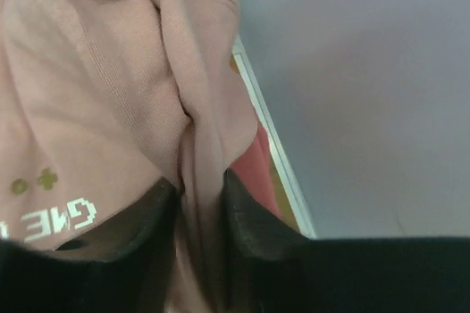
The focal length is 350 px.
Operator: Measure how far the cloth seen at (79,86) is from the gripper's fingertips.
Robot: Approximately 69 mm.
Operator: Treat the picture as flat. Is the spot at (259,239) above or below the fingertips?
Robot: Below.
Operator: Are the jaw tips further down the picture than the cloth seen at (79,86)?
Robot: Yes.
